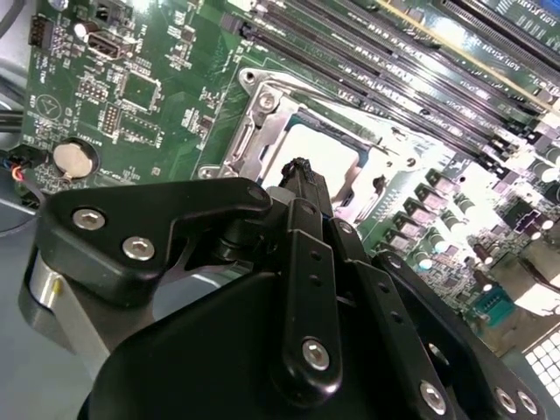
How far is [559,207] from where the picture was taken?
197 mm

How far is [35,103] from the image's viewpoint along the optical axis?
0.573 feet

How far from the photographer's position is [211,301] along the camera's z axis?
7.4cm

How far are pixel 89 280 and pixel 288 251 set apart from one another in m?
0.047

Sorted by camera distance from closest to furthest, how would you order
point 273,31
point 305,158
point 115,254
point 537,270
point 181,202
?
point 115,254 < point 181,202 < point 273,31 < point 305,158 < point 537,270

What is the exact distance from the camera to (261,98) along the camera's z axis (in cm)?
16.5

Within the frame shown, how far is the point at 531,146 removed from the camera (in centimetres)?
16.6

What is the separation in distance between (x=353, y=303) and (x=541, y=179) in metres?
0.153

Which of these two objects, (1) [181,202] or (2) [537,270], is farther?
(2) [537,270]

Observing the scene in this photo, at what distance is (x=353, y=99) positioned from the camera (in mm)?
169

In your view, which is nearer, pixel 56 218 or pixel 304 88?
pixel 56 218

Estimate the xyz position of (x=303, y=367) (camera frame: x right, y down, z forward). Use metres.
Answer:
(0.004, 0.028, 0.060)

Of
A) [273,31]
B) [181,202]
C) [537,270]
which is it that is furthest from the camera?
[537,270]

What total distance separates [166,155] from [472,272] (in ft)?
0.663

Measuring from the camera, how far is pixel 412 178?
0.191 metres

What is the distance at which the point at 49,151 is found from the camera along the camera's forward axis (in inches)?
7.38

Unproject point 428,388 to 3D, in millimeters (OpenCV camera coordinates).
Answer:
(29, 35, 67)

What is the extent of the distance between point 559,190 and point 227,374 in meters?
0.195

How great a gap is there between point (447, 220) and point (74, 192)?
192mm

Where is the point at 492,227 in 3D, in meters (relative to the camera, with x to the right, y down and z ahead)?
(0.128, 0.012, 0.206)

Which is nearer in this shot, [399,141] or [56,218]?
[56,218]

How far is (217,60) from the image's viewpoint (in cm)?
16.3

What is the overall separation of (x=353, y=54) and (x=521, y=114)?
0.089 m
